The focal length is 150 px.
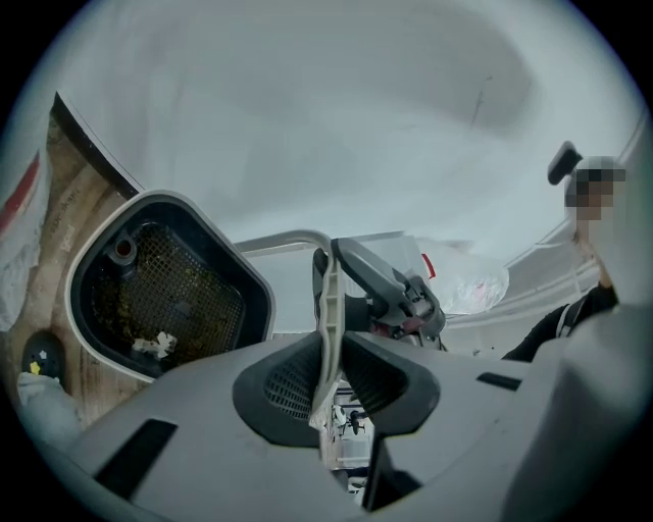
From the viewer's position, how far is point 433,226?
44.8 cm

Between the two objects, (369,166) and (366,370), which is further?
(369,166)

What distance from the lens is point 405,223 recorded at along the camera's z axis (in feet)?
1.424

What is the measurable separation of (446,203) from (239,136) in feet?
1.688

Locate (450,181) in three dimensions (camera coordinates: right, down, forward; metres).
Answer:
(0.302, -0.193, 0.295)

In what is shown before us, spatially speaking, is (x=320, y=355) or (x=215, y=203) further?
(x=215, y=203)

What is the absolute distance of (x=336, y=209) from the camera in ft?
1.226

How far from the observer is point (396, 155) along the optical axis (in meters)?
0.251

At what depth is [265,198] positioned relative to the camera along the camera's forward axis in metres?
0.322

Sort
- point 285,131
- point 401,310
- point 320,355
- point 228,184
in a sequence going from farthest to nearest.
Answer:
point 228,184, point 285,131, point 401,310, point 320,355

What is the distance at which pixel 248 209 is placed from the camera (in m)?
0.343

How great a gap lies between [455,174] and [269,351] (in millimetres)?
464

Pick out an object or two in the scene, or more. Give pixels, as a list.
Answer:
- container [179, 280]
- pale wall [307, 103]

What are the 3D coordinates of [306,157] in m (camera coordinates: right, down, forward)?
(-0.039, -0.188, 0.249)

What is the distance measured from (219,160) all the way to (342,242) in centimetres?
29.1

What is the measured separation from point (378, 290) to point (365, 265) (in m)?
0.028

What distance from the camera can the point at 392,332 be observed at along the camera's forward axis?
6.11 inches

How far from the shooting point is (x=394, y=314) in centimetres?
15.1
